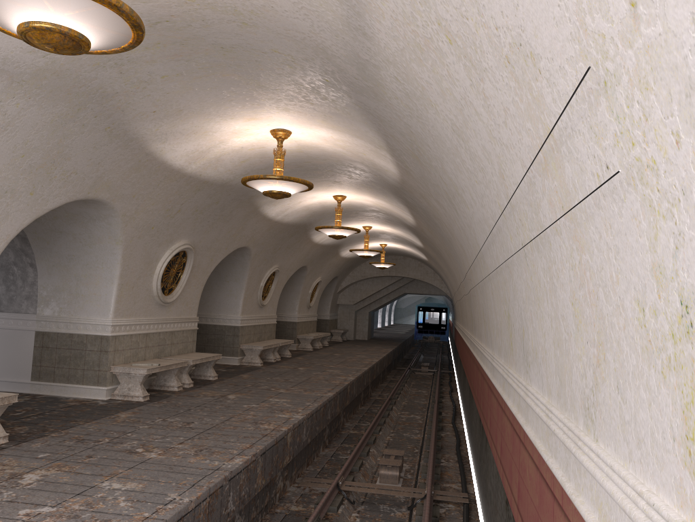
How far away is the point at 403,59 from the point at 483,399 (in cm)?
470

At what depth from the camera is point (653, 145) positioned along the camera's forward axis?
3.82 ft

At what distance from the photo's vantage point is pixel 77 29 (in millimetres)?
3494

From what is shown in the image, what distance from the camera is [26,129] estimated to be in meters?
6.07

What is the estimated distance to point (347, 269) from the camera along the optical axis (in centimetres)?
2639

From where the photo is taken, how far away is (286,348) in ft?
59.4

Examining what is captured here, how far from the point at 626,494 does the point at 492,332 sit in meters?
4.51

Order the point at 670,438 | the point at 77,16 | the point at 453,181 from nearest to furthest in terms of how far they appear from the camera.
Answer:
the point at 670,438 < the point at 77,16 < the point at 453,181

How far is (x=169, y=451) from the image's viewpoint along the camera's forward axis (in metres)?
6.34

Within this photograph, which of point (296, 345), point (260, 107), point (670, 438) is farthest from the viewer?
point (296, 345)

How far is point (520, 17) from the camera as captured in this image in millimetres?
1765

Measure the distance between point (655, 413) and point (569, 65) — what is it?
2.84 ft

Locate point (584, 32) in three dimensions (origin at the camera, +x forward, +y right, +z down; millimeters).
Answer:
(1361, 535, -515)

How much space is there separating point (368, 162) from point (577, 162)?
24.6 ft

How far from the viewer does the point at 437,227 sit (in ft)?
33.4

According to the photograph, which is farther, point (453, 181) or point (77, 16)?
point (453, 181)

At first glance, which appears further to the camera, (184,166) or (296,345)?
(296,345)

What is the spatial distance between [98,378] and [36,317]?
1.42m

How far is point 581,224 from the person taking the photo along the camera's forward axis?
184cm

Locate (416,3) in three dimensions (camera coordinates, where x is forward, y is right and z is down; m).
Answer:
(2.80, 0.32, -1.20)

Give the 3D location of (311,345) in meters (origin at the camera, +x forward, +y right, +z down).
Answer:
(22.29, -1.32, 3.13)

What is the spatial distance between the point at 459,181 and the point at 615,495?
3540mm

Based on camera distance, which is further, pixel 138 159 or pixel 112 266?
pixel 112 266
